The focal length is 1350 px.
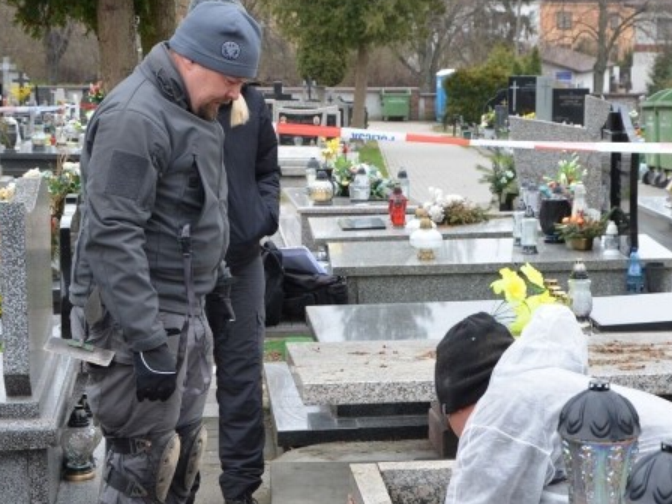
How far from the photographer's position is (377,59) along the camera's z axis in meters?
50.8

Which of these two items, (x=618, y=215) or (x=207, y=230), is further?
(x=618, y=215)

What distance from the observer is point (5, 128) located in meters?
20.4

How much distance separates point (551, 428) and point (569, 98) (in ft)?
60.2

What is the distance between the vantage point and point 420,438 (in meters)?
5.72

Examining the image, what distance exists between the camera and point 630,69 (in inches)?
2544

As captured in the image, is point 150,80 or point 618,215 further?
point 618,215

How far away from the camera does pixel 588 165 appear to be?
11210 millimetres

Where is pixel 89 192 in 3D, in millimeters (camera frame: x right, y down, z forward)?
(-713, -172, 3961)

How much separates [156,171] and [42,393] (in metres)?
1.76

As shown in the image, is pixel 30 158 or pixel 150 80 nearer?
pixel 150 80

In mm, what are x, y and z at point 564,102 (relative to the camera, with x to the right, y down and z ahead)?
(3503, -2287, 20586)

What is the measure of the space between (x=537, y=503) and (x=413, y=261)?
5758 millimetres

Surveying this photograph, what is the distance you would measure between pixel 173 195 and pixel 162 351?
468 millimetres

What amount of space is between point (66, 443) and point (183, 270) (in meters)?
1.82

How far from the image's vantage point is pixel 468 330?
11.0ft

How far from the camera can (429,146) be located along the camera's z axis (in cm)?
3308

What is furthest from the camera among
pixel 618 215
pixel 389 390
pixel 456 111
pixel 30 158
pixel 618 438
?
pixel 456 111

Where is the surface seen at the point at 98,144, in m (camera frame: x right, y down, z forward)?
(-0.69, -0.31, 3.99)

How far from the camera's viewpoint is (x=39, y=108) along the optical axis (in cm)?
1917

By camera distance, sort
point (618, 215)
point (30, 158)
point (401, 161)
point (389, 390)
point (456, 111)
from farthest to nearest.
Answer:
point (456, 111), point (401, 161), point (30, 158), point (618, 215), point (389, 390)

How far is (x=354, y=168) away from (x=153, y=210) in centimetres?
864

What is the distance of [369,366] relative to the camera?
560 centimetres
